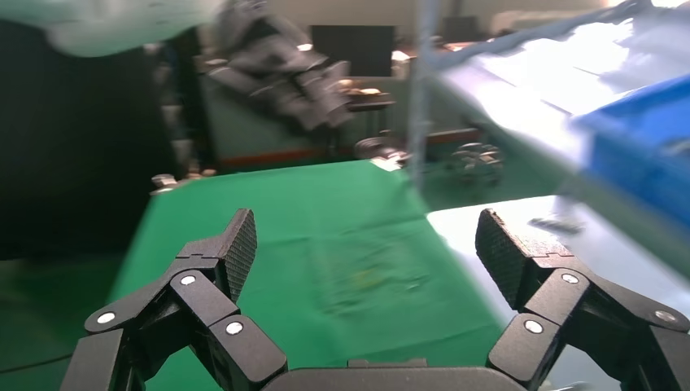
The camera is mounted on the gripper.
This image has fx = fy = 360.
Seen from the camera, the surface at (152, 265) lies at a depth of 61.3 cm.
